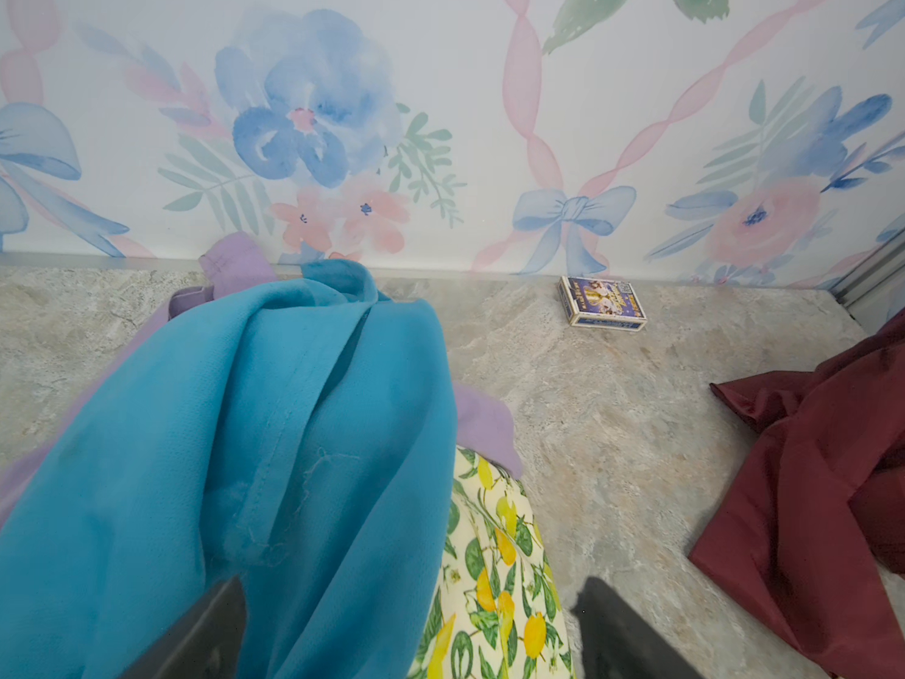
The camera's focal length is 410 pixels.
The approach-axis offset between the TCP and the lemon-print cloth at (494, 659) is 59 millimeters.
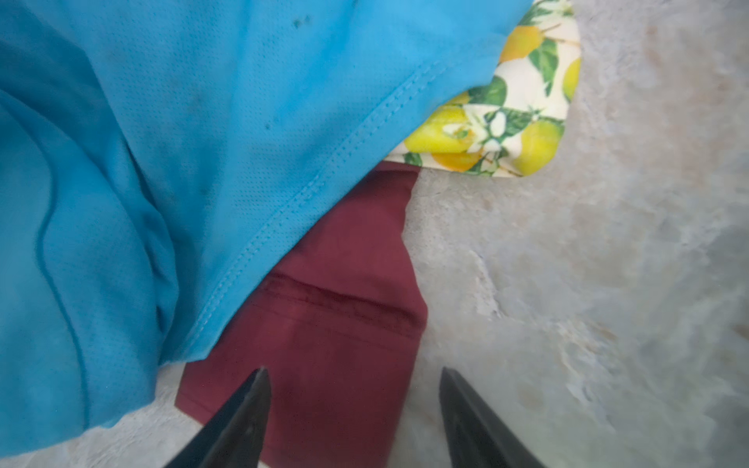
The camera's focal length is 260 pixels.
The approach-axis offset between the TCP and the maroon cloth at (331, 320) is 16 millimeters.
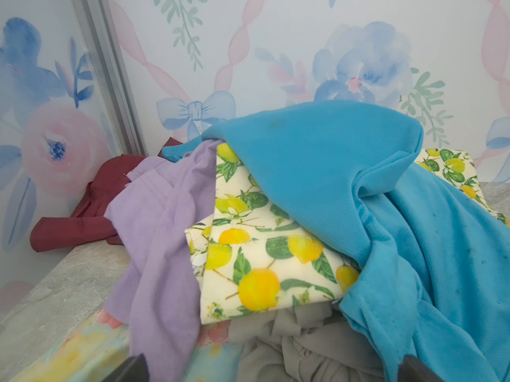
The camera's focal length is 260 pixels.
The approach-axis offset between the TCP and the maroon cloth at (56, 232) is 212 millimeters.
